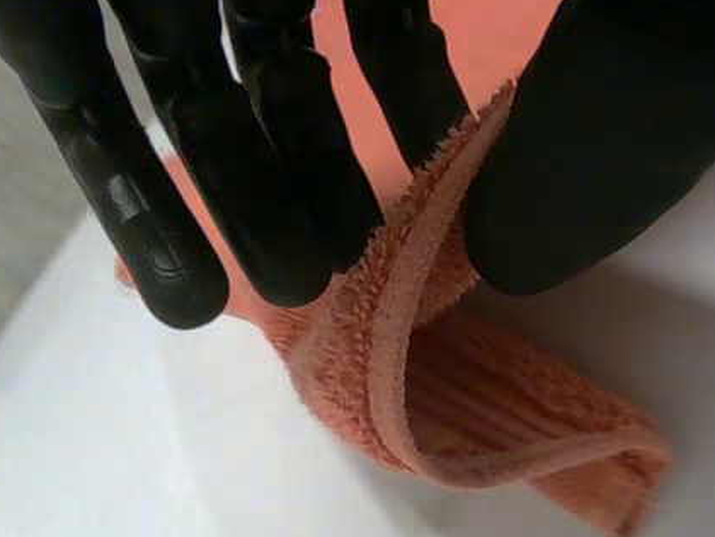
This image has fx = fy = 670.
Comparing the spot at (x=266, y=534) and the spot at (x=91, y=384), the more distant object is the spot at (x=91, y=384).
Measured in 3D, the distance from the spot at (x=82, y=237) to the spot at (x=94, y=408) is 28.1 cm.
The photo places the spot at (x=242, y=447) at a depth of 24.8 cm.
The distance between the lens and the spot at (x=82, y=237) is 60.9 cm.
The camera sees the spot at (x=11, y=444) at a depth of 44.4 cm.
